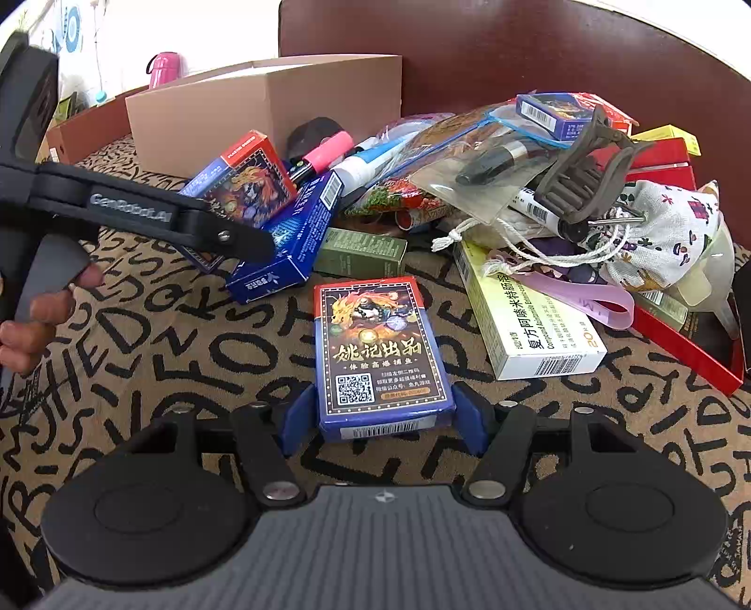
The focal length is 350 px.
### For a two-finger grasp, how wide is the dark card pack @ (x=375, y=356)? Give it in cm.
roughly 4.6 centimetres

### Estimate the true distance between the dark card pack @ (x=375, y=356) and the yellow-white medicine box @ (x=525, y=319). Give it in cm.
roughly 9.7 centimetres

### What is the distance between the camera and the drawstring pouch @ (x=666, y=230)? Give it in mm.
roughly 151 millimetres

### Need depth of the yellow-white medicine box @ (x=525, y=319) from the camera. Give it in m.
roughly 0.183 metres

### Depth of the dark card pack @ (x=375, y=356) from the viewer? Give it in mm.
roughly 132 millimetres

